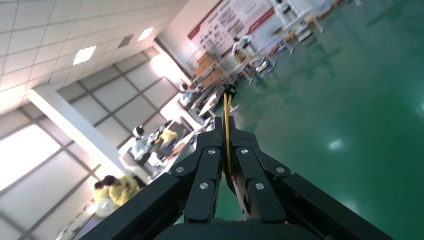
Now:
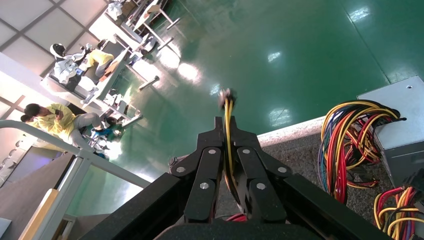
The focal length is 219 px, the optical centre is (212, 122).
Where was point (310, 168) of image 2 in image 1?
out of view
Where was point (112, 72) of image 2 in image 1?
[178, 153]
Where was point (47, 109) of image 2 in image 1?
[119, 181]
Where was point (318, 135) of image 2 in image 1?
out of view
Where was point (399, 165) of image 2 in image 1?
out of view
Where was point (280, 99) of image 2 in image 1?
[353, 195]
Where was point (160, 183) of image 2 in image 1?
on the gripper
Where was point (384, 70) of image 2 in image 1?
out of view
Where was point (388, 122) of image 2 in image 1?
out of view
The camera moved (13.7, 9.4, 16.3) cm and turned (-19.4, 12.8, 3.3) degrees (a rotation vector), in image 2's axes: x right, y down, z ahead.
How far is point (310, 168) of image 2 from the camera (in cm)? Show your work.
Match in image 1: out of view, so can't triangulate
Depth by eye ≈ 41.9 cm
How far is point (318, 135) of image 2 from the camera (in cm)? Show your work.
Match in image 1: out of view, so can't triangulate
Depth by eye ≈ 40.2 cm
